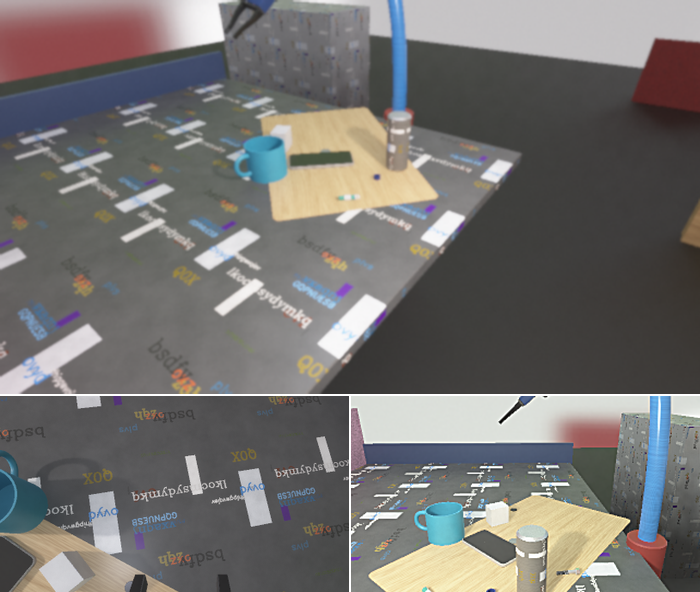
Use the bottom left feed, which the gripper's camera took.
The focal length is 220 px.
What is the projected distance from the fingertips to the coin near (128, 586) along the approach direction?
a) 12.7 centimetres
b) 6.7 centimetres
a

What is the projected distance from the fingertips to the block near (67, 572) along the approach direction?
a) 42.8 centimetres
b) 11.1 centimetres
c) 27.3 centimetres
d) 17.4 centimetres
b

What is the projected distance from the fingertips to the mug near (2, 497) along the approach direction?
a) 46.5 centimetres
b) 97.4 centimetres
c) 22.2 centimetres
c

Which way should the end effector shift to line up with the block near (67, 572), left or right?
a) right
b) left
b

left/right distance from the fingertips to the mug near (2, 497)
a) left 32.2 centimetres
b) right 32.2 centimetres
a

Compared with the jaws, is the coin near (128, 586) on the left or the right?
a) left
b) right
a

